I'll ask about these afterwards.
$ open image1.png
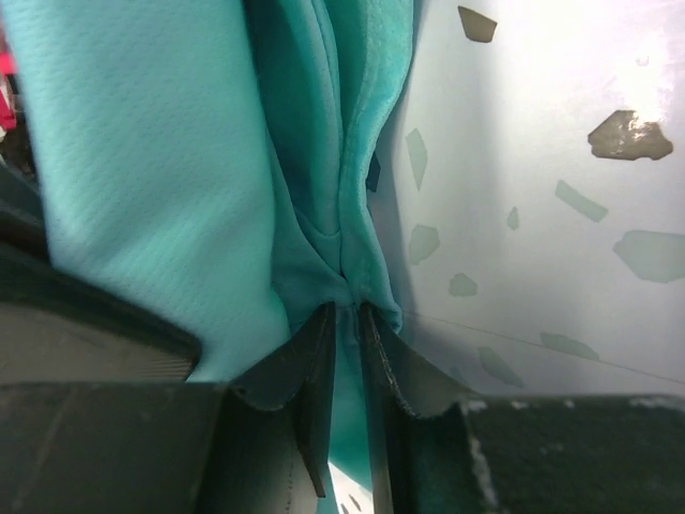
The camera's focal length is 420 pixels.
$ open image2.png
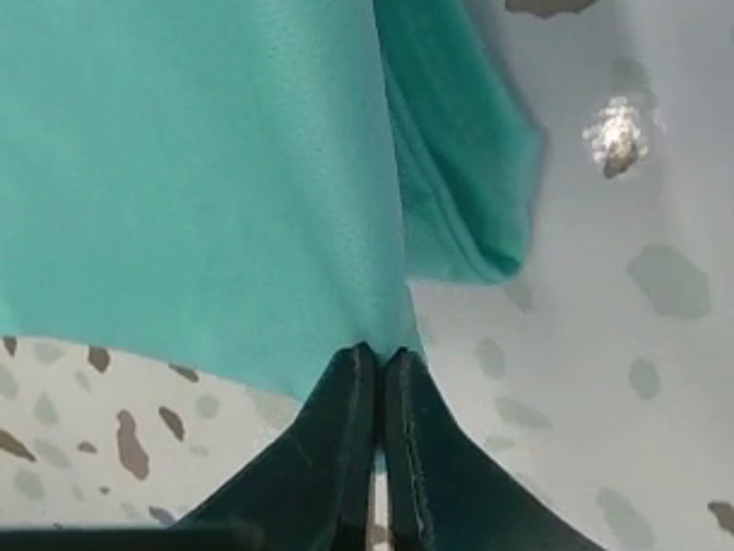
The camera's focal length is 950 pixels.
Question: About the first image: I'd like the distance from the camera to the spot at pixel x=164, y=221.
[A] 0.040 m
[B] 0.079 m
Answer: B

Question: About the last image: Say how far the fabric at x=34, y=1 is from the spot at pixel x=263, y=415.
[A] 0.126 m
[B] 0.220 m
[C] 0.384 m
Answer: A

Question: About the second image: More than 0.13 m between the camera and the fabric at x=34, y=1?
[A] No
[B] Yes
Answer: B

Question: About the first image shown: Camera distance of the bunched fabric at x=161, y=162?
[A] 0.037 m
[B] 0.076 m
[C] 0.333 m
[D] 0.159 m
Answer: B

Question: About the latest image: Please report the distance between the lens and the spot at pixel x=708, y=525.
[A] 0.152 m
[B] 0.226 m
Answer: B

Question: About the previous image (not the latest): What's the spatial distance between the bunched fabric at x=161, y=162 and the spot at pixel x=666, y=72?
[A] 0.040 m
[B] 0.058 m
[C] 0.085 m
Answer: C

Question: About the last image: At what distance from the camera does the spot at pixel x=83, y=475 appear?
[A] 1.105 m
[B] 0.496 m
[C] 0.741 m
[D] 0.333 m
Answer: D

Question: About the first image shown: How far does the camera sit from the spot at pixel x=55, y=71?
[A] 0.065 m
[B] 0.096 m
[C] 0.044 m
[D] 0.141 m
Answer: A

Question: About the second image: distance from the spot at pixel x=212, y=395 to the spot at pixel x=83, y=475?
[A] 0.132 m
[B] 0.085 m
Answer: B

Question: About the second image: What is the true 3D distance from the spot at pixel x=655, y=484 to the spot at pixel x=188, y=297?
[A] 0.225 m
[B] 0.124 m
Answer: B

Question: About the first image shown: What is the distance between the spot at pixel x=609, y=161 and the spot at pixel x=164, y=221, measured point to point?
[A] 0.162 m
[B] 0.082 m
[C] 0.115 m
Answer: B

